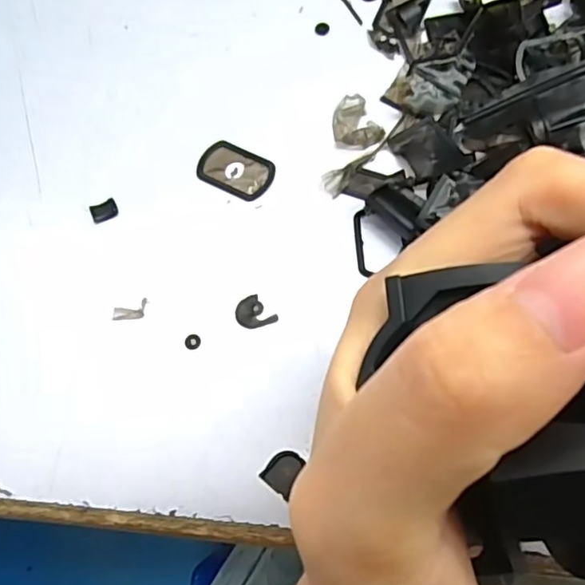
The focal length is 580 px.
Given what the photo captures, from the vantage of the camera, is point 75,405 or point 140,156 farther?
point 140,156

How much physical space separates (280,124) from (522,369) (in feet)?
0.490

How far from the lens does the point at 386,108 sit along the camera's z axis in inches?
7.72

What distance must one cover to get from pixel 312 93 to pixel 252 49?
0.029 m

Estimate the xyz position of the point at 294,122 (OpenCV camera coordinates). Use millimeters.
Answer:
(1, -57, 196)

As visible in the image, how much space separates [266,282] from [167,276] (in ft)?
0.100

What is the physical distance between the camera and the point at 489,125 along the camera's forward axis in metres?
0.188

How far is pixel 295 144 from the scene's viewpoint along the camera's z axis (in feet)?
0.633

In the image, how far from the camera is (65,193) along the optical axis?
7.46 inches

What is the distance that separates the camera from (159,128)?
197 millimetres

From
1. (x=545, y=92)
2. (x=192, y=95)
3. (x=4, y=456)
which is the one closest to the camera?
(x=4, y=456)

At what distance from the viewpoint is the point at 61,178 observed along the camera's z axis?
19.2cm

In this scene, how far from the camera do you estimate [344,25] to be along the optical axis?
0.691 ft

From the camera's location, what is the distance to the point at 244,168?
0.623ft

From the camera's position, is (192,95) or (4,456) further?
(192,95)

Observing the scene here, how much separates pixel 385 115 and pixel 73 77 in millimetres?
110

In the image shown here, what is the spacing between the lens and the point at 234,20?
213 mm

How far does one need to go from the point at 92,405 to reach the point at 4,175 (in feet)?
0.276

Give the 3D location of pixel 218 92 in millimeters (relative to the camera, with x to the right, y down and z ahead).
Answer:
(-26, -69, 202)

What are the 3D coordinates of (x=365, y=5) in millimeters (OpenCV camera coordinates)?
(26, -104, 213)

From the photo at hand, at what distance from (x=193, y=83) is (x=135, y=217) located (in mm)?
55

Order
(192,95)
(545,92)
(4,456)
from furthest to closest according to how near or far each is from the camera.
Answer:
(192,95) → (545,92) → (4,456)

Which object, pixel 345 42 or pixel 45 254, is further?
pixel 345 42
